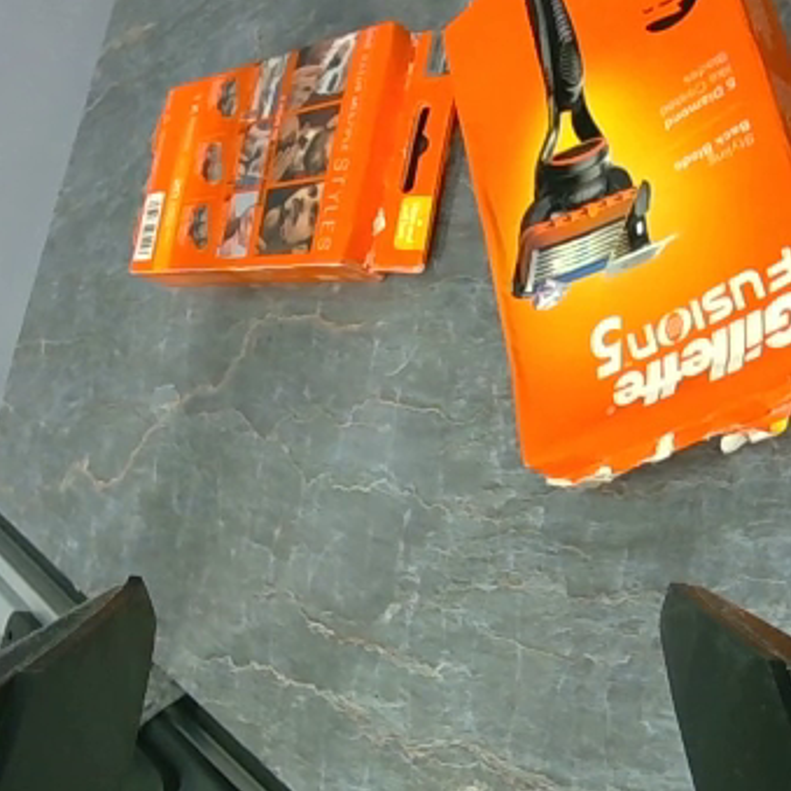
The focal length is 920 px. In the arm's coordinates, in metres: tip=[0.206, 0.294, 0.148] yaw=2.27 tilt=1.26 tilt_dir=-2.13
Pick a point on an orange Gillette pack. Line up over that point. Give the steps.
Orange Gillette pack: at (673, 243)
Going straight down, the gripper lands at: (757, 654)
Error right in the picture ≈ 0.000 m
Error up in the picture ≈ 0.111 m
Picture right, in the arm's axes = (cos(yaw), sin(yaw)) = (cos(2.27), sin(2.27)) = (-0.644, 0.765)
Picture up, in the arm's axes = (-sin(yaw), cos(yaw)) = (-0.765, -0.644)
Move = error right × picture right + error up × picture up = 0.000 × (-0.644, 0.765) + 0.111 × (-0.765, -0.644) = (-0.085, -0.071) m
New position = tip + move = (0.206, 0.294) + (-0.085, -0.071) = (0.121, 0.223) m
Distance to move = √((-0.085)² + (-0.071)²) = 0.111 m
Already lined up (within 0.02 m)? 0.111 ≥ 0.02, so no
